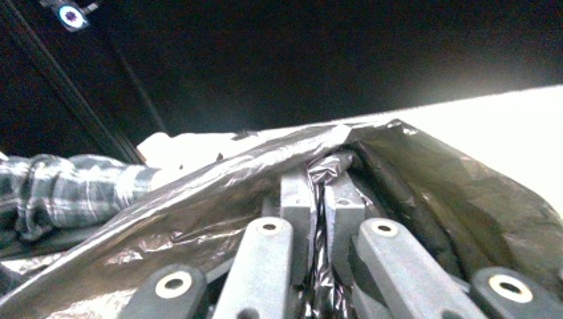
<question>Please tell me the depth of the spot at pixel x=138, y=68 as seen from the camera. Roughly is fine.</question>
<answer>Approximately 1128 mm</answer>
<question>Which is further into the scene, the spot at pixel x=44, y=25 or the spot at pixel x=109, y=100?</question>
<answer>The spot at pixel x=109, y=100</answer>
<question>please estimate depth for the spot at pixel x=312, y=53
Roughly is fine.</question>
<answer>Approximately 1049 mm</answer>
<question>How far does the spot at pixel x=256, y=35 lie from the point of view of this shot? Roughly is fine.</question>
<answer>Approximately 1011 mm</answer>
